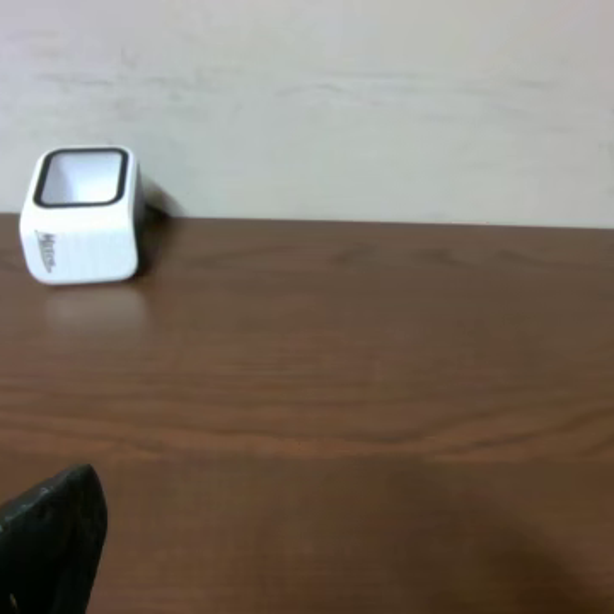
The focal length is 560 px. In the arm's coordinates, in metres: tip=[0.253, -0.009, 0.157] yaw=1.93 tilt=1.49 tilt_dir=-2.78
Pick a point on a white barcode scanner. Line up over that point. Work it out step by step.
White barcode scanner: at (82, 212)
Spot straight below the gripper: below the image
Error right in the image ≈ -0.241 m
Error up in the image ≈ 0.362 m
Image right, in the arm's axes = (cos(yaw), sin(yaw)) = (cos(1.93), sin(1.93)) = (-0.352, 0.936)
Image up, in the arm's axes = (-sin(yaw), cos(yaw)) = (-0.936, -0.352)
Move = error right × image right + error up × image up = -0.241 × (-0.352, 0.936) + 0.362 × (-0.936, -0.352) = (-0.254, -0.353) m
Goal = tip + move = (0.253, -0.009) + (-0.254, -0.353) = (-0.001, -0.362) m
Distance to move = √((-0.254)² + (-0.353)²) = 0.435 m
Lined up before moving (within 0.02 m)? 0.435 ≥ 0.02, so no
